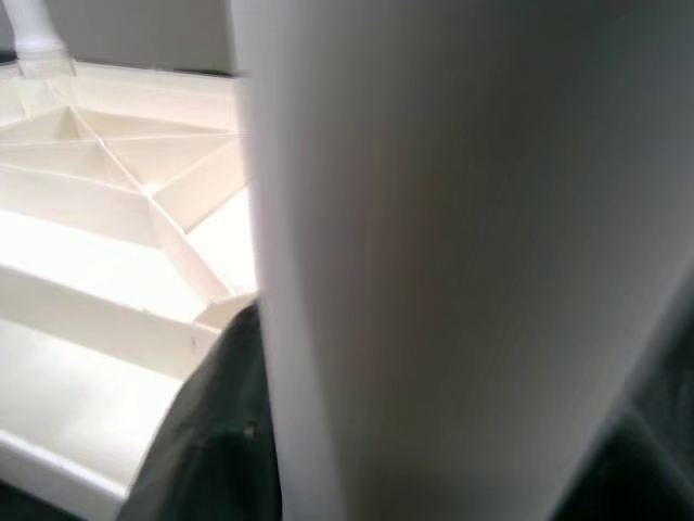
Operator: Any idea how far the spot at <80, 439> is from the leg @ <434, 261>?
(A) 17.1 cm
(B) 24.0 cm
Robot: A
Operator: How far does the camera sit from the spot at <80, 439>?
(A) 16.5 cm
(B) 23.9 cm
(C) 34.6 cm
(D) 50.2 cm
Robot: A
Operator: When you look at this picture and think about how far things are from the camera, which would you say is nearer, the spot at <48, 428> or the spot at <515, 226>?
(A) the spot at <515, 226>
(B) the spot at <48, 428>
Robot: A
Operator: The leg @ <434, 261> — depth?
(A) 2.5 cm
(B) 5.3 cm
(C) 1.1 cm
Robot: B
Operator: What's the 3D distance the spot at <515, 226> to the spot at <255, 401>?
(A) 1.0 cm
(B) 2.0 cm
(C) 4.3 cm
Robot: C
